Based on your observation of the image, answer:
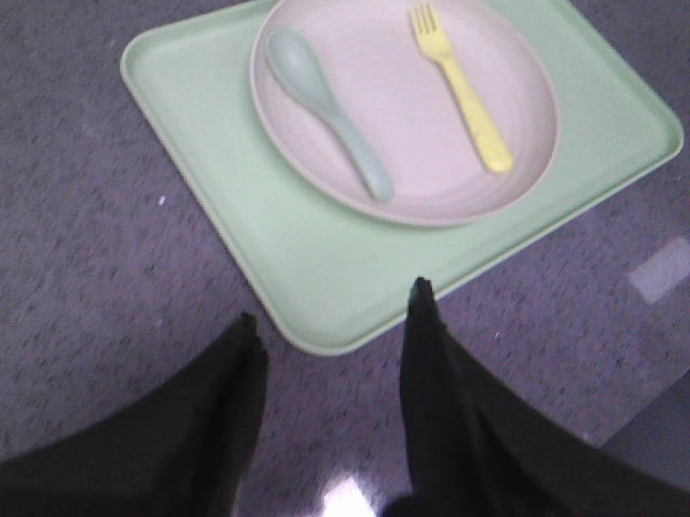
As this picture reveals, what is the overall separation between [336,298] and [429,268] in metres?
0.07

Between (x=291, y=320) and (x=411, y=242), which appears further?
(x=411, y=242)

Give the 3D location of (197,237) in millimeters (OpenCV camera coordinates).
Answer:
(-92, 2, 329)

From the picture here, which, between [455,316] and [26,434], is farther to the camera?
[455,316]

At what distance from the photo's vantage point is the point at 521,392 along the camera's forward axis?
1.086 feet

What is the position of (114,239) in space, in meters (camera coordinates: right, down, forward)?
(-0.138, 0.003, 0.318)

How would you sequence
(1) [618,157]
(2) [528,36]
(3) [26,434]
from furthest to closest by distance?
1. (2) [528,36]
2. (1) [618,157]
3. (3) [26,434]

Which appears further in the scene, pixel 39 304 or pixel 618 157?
pixel 618 157

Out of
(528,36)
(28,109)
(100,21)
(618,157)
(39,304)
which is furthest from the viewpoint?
(528,36)

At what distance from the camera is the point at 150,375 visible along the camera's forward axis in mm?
292

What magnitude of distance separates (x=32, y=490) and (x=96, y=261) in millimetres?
279

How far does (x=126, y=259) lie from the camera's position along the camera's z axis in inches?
12.42

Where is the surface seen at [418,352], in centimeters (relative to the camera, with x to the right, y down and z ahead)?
(1.6, 2.5, 11.3)

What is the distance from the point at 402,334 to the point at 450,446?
24.5cm

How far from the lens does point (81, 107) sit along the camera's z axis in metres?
0.35

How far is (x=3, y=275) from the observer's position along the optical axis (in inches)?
11.75

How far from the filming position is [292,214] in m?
0.34

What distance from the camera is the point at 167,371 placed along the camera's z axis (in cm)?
29.5

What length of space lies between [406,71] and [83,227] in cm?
25.7

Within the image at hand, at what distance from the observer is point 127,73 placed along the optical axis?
350 millimetres

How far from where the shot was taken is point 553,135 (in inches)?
14.96

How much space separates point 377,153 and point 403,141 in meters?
0.02

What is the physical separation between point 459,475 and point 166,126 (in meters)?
0.32
